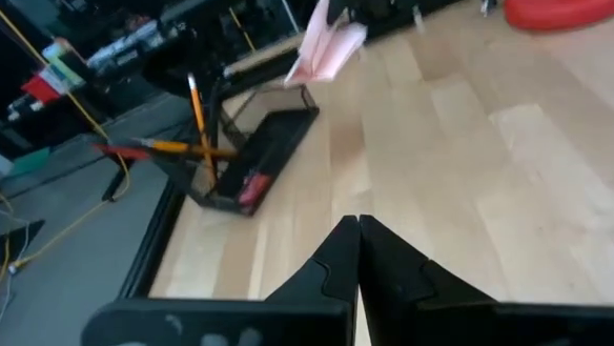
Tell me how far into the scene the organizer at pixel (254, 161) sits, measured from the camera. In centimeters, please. 47.0
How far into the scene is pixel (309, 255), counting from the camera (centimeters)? 34.6
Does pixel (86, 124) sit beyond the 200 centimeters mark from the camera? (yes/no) yes
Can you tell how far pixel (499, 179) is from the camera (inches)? 12.0
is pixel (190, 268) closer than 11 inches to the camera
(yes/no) no
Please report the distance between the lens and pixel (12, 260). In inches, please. 101.1
